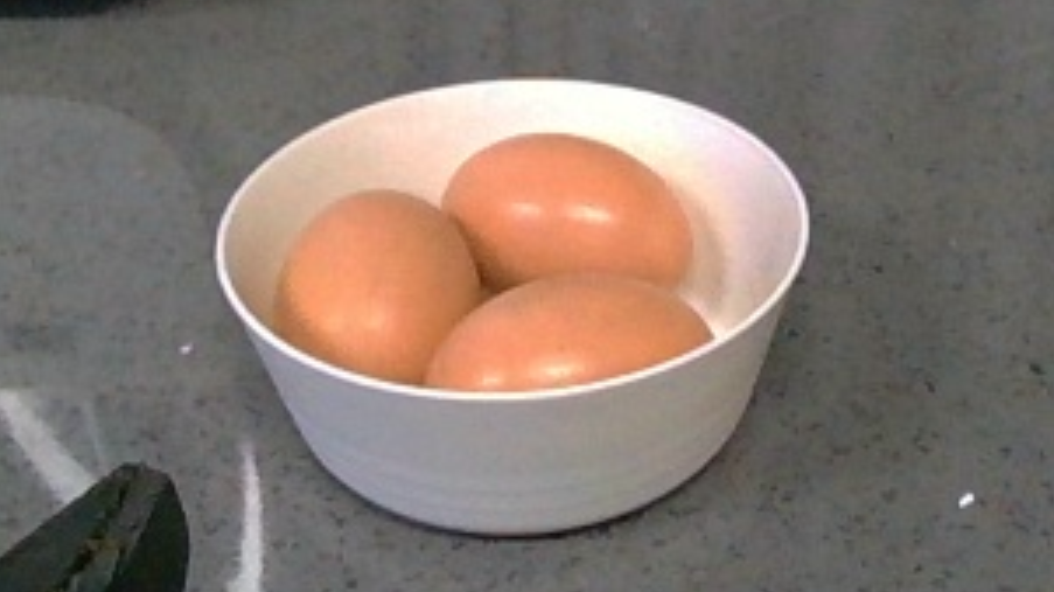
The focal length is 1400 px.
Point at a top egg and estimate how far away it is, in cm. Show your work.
Pixel: (544, 208)
Opposite edges: (446, 210), (684, 210)
Size in the image = 684 - 446 = 238 px
True size ≈ 5.2 cm
Depth = focal length * true size / size in the image = 1400 * 5.2 / 238 = 30.6 cm
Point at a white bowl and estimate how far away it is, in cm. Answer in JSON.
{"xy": [512, 464], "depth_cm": 24.7}
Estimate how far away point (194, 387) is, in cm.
31.2
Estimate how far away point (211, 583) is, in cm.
26.2
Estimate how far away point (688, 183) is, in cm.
31.7
